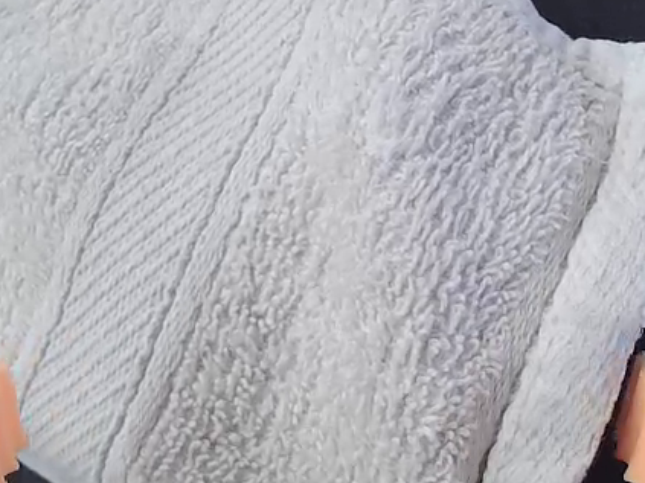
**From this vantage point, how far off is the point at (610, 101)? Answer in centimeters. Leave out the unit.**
12.1

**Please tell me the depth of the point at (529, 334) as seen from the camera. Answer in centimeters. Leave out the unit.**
11.6

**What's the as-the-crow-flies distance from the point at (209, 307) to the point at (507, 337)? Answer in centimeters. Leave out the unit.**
4.6

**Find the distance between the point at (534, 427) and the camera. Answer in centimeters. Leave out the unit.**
11.2

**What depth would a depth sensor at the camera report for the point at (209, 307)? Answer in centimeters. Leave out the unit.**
13.0

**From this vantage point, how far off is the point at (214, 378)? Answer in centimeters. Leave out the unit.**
13.0

